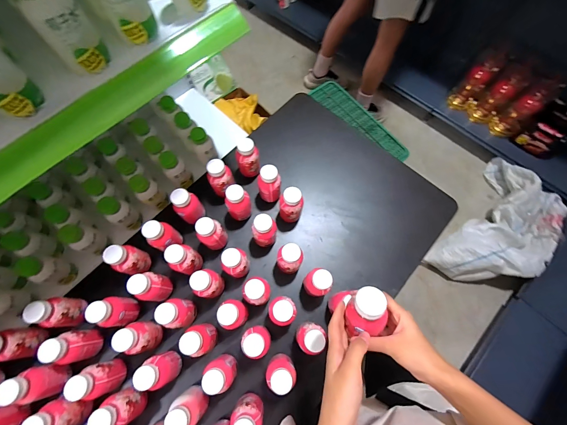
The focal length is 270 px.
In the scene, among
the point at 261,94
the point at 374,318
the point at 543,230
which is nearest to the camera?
the point at 374,318

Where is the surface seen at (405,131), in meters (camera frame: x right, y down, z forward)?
(0.783, -0.519, 1.729)

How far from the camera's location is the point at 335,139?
79.0 cm

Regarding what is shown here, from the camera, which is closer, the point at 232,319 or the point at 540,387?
the point at 232,319

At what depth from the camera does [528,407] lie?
1.21m

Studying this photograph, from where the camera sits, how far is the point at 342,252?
2.299ft

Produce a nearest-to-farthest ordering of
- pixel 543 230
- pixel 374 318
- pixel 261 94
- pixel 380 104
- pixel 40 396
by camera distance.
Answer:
pixel 374 318
pixel 40 396
pixel 543 230
pixel 380 104
pixel 261 94

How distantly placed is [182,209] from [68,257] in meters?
0.36

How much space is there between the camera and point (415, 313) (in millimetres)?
1315

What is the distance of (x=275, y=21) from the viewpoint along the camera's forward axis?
7.157 ft

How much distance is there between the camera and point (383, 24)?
52.63 inches

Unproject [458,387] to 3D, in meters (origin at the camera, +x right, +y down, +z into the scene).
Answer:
(0.216, 0.217, 0.332)

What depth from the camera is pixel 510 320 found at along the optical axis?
133.1 centimetres

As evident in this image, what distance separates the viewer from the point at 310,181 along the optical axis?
0.76 metres

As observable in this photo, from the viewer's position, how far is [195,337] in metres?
0.51

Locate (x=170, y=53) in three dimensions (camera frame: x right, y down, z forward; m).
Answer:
(-0.182, -0.255, 0.431)

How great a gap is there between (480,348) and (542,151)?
1.16 meters

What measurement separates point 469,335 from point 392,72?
1647 millimetres

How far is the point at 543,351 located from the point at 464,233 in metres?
0.63

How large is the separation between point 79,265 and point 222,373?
502 millimetres

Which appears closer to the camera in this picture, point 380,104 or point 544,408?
point 544,408

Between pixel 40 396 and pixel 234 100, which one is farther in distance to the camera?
pixel 234 100

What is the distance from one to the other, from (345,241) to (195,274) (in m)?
0.38
